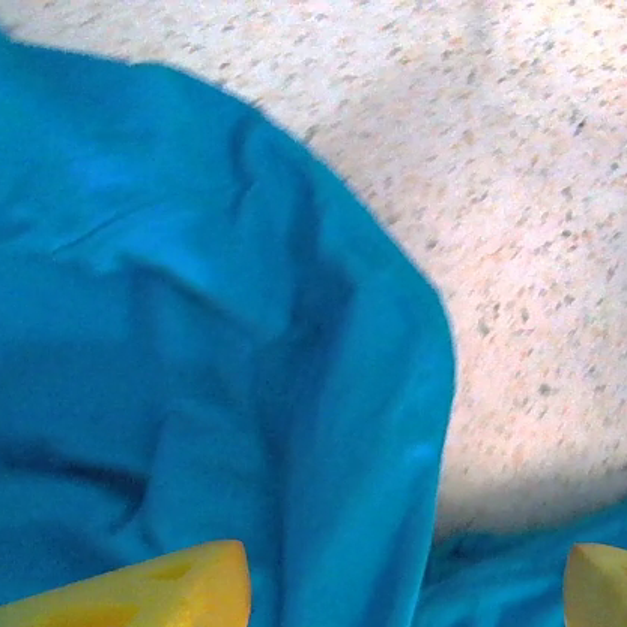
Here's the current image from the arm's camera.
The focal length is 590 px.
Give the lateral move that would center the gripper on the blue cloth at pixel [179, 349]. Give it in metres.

0.079 metres left.

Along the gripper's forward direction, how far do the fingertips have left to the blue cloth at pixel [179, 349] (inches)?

4.5 inches.

